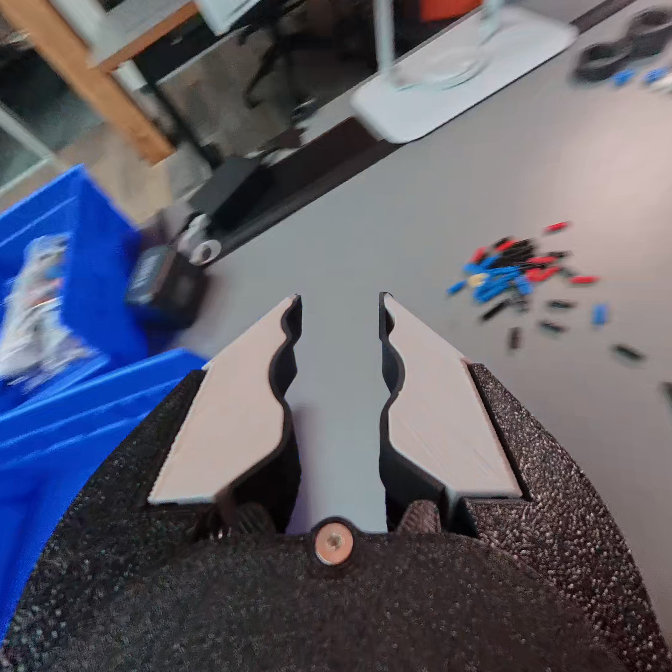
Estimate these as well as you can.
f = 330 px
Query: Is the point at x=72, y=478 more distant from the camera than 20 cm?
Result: yep
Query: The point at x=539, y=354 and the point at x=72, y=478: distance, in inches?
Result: About 17.1 in, straight-line.
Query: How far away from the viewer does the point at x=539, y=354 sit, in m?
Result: Roughly 0.229 m.
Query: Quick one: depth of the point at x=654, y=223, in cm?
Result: 23.7 cm, roughly.
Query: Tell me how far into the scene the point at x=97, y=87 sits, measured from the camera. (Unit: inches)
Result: About 72.3 in.
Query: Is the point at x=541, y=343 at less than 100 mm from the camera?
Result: nope
